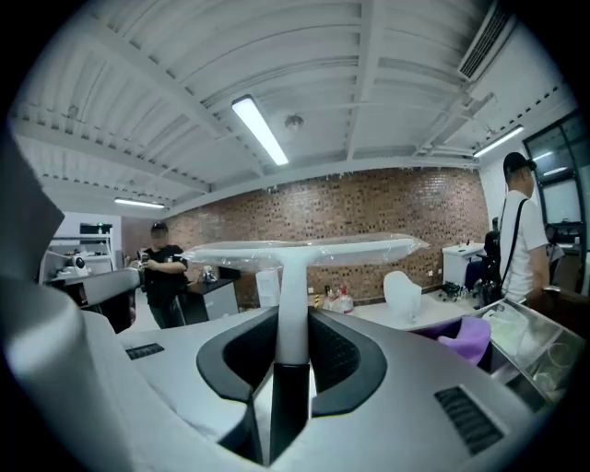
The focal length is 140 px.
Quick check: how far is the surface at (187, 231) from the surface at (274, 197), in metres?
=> 2.94m.
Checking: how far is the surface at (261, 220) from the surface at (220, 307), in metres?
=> 2.20m.
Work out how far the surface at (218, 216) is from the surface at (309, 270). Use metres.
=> 2.63m.
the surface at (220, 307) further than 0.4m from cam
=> Yes.
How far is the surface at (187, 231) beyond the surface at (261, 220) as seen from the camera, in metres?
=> 0.64m.
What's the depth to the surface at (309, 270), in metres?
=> 2.81m.
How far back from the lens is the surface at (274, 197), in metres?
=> 2.99m.
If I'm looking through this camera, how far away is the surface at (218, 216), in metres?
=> 3.37m.
